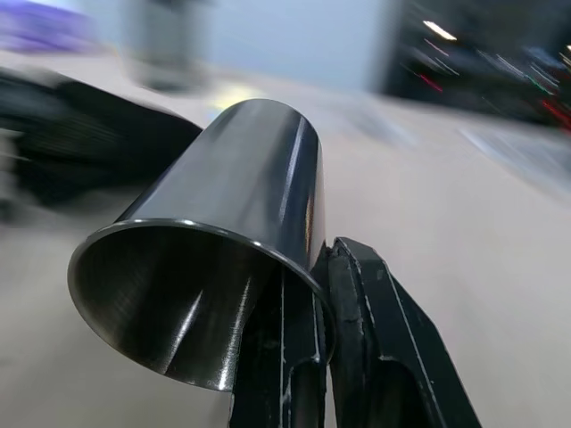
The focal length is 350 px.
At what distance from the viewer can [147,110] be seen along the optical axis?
0.666 feet

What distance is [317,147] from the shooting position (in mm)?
133

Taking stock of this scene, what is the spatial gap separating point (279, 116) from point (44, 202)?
160 mm

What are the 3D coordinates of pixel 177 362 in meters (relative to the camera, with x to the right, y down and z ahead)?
(-0.028, 0.039, 0.091)

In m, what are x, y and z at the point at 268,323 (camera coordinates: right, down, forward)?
(-0.003, 0.020, 0.064)

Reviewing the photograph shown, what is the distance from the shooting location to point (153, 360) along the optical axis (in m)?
0.087

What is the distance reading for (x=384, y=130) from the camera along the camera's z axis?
1.495 ft

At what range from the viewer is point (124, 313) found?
0.283 ft

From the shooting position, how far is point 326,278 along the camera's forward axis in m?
0.074

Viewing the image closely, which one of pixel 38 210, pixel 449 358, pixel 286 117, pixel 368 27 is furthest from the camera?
pixel 368 27

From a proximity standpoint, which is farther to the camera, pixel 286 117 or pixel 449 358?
pixel 286 117

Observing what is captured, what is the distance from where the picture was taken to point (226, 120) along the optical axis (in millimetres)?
122

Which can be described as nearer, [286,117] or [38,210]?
[286,117]

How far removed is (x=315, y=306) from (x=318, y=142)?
0.087 metres

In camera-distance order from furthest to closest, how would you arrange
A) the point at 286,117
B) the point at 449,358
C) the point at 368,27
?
1. the point at 368,27
2. the point at 286,117
3. the point at 449,358

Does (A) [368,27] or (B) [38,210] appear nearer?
(B) [38,210]

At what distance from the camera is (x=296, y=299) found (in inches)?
2.64

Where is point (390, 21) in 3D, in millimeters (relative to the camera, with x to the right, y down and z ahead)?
(241, -435, 779)

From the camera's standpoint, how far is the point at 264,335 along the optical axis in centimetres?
6.2

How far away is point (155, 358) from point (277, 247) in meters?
0.048

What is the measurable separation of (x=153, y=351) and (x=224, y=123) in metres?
0.074

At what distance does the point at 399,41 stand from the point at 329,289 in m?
0.876
